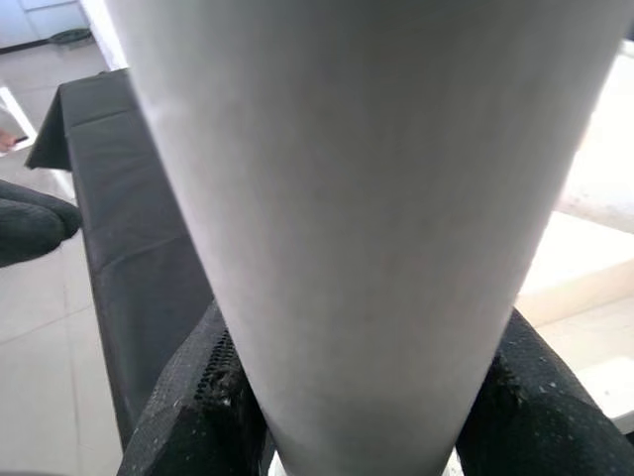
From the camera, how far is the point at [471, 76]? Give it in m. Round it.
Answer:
Somewhere near 0.04 metres.
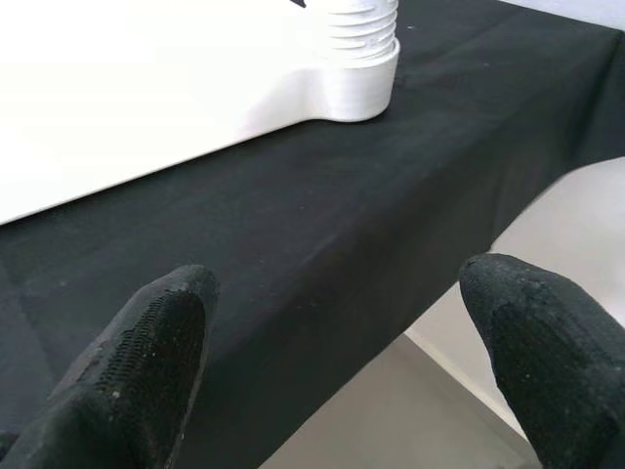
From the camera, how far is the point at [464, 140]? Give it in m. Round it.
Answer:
Somewhere near 0.28 metres.
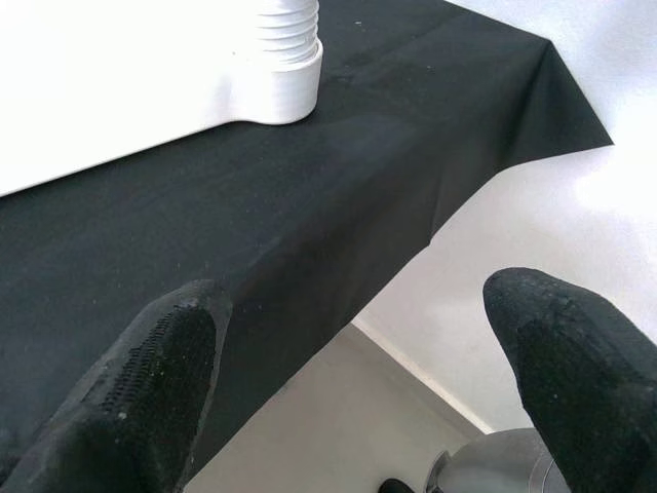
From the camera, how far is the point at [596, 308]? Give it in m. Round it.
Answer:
Somewhere near 0.07 metres.
